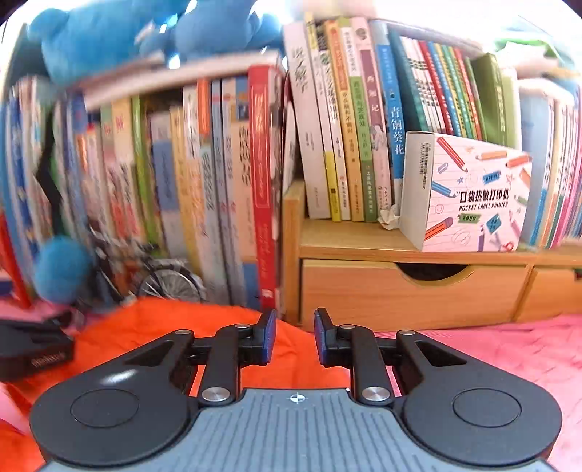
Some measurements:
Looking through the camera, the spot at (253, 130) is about 0.18 metres away.
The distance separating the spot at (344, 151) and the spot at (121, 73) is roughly 0.22 metres.
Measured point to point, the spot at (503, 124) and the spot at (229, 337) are 0.30 metres apart.
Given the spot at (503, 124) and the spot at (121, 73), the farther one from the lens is the spot at (503, 124).
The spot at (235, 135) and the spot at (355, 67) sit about 0.12 metres from each other.
